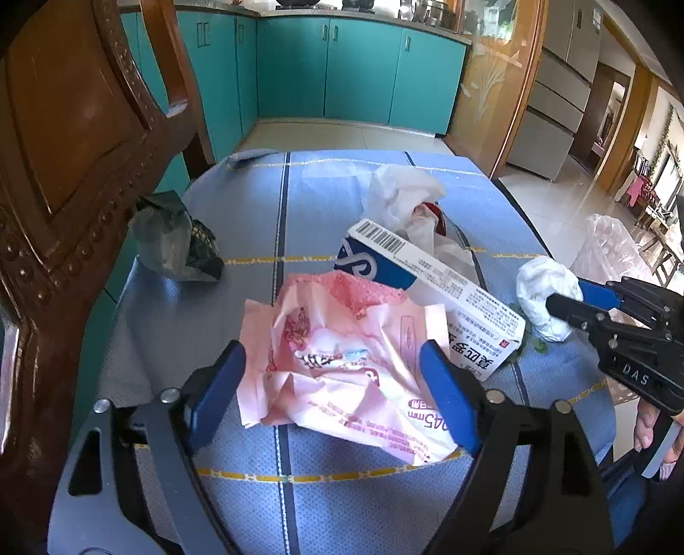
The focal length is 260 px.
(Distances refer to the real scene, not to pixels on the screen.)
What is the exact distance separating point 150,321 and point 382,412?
0.165m

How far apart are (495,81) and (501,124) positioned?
0.264 metres

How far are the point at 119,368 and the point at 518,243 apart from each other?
0.362 meters

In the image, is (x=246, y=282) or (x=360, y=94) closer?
(x=246, y=282)

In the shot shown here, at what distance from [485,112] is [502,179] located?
44.6cm

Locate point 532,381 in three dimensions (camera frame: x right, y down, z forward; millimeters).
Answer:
(147, 78, 138)

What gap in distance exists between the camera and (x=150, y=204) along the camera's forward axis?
0.132m

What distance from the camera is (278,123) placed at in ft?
4.624

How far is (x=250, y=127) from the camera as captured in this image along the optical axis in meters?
1.289

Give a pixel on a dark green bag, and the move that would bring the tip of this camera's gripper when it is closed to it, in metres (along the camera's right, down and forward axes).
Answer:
[171,239], offset (-0.098, -0.056, 0.008)

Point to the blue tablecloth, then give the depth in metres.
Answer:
(257, 214), 0.236 metres

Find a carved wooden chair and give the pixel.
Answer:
(64,171)

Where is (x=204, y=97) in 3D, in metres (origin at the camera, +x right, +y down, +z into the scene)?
(-0.451, -0.630, 0.698)

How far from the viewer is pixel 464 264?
17.6 cm

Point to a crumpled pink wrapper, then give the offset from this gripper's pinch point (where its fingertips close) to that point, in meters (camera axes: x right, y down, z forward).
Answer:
(342,363), offset (0.005, 0.003, -0.023)

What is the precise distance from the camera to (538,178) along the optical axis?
1.462 m

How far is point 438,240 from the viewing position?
174 millimetres

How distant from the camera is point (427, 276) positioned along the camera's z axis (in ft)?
0.488

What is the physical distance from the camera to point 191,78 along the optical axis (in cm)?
20.4

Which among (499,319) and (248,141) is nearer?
(499,319)

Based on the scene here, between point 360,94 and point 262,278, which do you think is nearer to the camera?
point 262,278
